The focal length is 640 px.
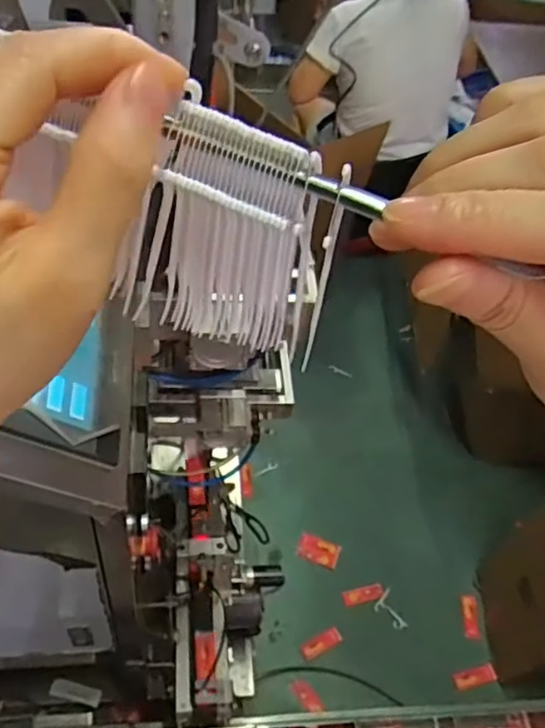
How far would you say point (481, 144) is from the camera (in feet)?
0.605

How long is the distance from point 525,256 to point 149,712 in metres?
1.312

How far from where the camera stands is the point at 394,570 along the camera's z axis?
5.001 feet

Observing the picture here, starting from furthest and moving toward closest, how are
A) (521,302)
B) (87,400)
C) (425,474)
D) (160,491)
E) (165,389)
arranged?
1. (425,474)
2. (160,491)
3. (165,389)
4. (87,400)
5. (521,302)

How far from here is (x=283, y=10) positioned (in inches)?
89.48

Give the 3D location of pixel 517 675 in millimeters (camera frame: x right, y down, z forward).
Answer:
(512, 655, 1380)

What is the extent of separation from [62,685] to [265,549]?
0.534 meters

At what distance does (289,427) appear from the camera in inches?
69.25

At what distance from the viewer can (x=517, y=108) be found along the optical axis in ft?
0.603

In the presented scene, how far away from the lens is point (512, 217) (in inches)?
6.28

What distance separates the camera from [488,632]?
1459mm

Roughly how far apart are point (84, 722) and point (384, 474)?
89.5cm

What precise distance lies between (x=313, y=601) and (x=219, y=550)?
1.705ft

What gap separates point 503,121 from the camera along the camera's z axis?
0.601 feet

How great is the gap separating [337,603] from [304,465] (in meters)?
0.392

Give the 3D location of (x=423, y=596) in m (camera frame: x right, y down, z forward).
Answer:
(0.335, 0.522, 1.454)

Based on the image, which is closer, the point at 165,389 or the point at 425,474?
the point at 165,389

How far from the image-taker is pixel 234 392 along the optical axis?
40.19 inches

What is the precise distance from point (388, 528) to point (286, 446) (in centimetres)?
34.7

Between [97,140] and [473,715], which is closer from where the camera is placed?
[97,140]

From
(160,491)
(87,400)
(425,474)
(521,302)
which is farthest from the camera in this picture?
(425,474)

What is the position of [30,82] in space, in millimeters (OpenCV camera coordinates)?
(-56, -65, 144)

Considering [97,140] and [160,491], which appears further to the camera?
[160,491]
